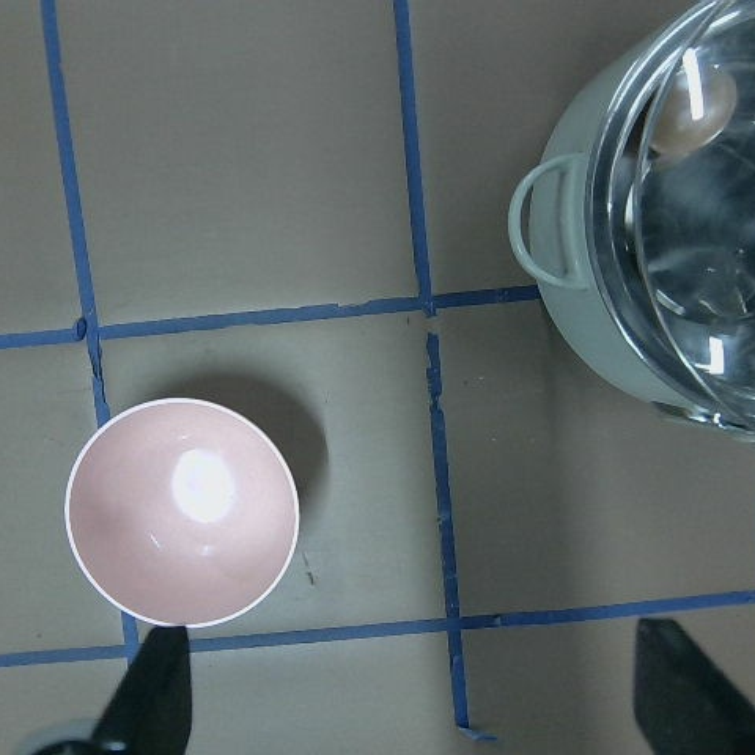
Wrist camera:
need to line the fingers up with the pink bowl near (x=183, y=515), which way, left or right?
Left

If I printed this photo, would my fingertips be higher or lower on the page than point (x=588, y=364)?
Lower

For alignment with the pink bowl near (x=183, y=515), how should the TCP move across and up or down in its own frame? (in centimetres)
Left by 13.6 centimetres, down by 8.1 centimetres

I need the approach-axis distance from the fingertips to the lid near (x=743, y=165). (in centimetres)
Approx. 32.4 centimetres

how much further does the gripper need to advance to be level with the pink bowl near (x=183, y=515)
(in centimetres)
Approx. 36.0 centimetres

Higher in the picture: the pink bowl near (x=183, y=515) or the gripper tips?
The pink bowl near (x=183, y=515)

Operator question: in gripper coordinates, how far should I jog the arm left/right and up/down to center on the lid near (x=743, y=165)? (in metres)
Right by 0.234 metres, up by 0.158 metres

